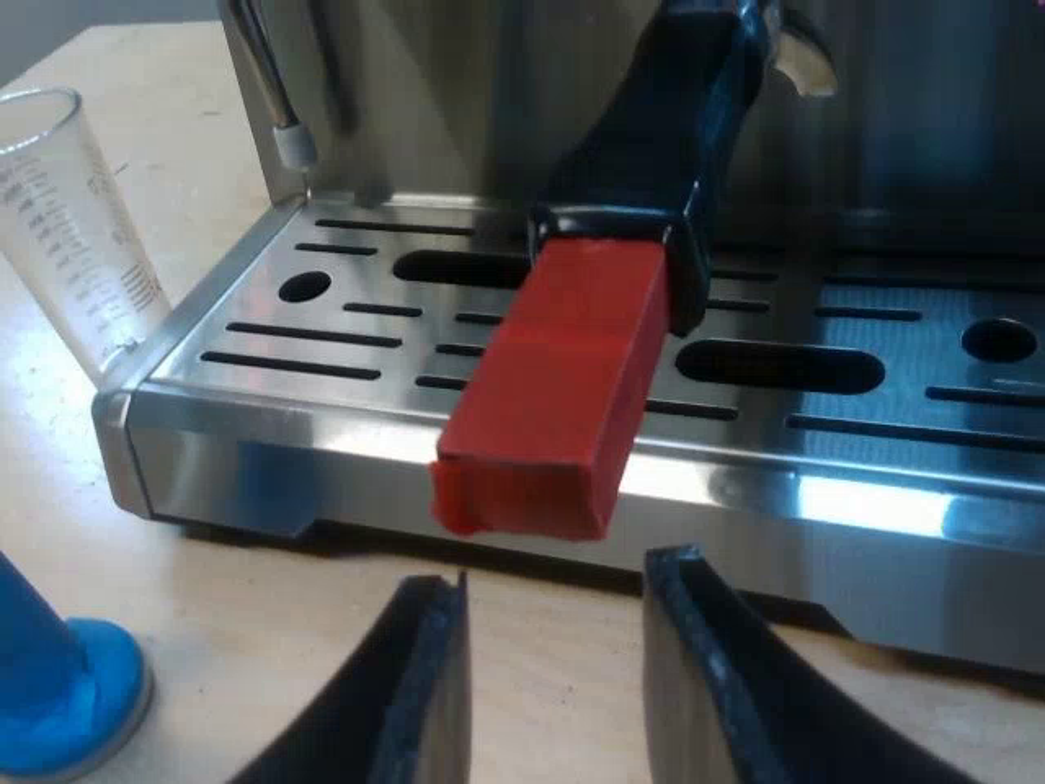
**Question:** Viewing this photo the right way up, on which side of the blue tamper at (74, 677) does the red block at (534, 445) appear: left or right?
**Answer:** right

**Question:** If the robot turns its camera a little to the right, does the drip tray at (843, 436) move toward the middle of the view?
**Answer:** yes

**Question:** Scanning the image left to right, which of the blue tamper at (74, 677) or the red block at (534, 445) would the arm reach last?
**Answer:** the red block

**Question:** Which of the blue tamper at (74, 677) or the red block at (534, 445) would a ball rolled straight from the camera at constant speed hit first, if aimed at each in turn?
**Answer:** the red block

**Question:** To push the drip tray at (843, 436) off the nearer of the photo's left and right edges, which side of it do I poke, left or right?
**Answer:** left

